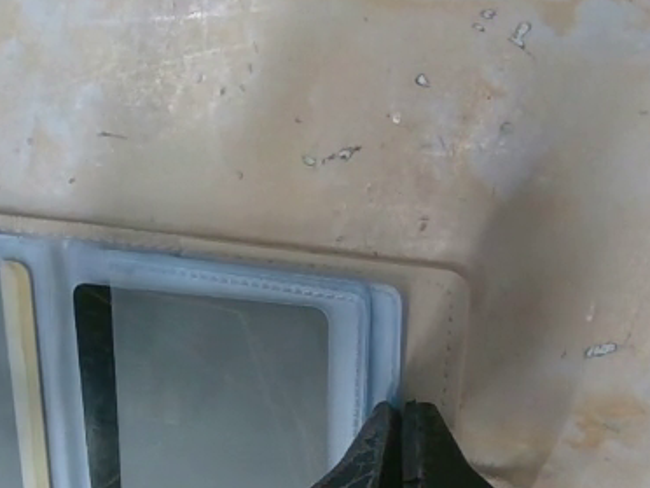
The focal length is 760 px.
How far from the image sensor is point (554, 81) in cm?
13.0

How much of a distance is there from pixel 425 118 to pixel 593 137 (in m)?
0.030

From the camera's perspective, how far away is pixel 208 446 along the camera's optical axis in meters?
0.161

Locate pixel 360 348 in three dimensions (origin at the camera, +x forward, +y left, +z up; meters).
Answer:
(0.148, -0.007, -0.021)

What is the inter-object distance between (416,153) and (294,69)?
27 mm

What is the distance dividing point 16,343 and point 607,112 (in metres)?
0.131

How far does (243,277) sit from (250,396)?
25 millimetres

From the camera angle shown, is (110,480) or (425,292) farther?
(110,480)

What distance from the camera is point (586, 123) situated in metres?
0.130

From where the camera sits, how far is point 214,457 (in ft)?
0.528

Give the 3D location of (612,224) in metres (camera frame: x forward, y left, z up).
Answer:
(0.131, -0.052, 0.004)

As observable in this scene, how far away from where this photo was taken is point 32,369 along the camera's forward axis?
0.563 ft

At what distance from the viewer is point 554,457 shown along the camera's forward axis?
14.3cm

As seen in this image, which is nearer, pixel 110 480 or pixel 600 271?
pixel 600 271

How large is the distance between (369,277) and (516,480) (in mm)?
51

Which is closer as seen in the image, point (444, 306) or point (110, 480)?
point (444, 306)

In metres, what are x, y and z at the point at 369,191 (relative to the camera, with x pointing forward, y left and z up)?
(0.145, -0.009, 0.010)

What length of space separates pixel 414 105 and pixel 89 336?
0.272 feet

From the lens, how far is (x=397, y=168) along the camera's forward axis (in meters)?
0.142

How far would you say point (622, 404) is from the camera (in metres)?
0.137

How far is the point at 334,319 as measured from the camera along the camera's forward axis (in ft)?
0.486
